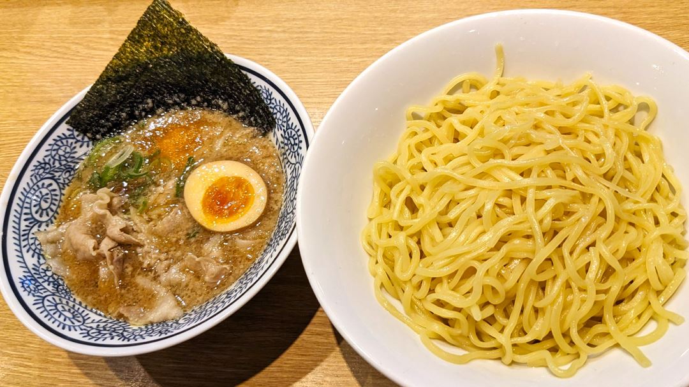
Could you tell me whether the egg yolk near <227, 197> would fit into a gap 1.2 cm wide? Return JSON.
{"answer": false}
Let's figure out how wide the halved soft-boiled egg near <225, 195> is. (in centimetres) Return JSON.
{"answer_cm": 4.6}
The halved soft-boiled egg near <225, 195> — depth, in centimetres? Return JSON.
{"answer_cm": 37.0}
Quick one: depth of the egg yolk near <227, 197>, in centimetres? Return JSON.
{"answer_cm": 37.0}
